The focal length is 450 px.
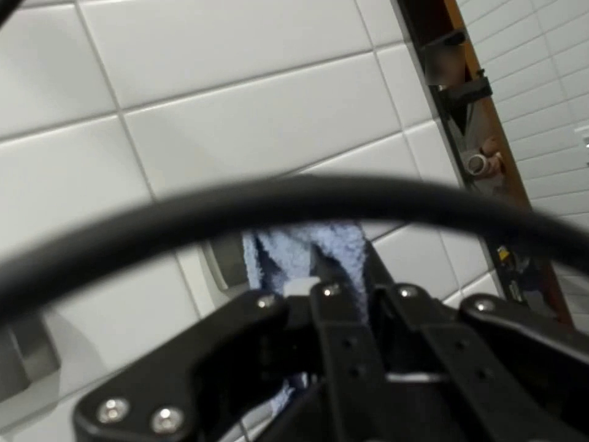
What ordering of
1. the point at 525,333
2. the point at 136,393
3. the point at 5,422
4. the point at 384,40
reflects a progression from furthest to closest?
1. the point at 384,40
2. the point at 5,422
3. the point at 525,333
4. the point at 136,393

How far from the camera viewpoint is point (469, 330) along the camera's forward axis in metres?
0.105

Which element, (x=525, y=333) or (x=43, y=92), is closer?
(x=525, y=333)

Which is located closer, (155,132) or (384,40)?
(155,132)

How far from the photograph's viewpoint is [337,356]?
9.2 cm

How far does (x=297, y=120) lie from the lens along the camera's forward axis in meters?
0.361

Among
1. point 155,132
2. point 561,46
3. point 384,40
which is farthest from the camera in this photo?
point 561,46

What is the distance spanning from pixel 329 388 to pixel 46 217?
236 mm

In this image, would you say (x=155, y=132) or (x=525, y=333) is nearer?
(x=525, y=333)

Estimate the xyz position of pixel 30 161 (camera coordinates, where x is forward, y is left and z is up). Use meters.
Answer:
(0.259, 0.157, 0.036)

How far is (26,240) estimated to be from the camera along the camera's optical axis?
0.252m

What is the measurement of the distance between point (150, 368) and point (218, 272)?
0.699 feet

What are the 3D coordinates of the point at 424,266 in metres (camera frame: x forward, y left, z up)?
(0.408, -0.114, -0.040)

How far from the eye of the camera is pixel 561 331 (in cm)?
11.3

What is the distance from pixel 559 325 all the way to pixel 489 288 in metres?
0.351

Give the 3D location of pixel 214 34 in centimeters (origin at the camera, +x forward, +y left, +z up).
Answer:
(32.9, 5.9, 13.7)

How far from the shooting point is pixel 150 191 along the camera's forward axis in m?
0.298

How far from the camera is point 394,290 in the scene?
0.130 meters

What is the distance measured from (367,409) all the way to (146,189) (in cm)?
25.2

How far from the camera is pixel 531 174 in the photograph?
66.86 inches

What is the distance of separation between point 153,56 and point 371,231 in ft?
0.708

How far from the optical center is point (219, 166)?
325 mm

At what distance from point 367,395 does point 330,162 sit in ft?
0.996
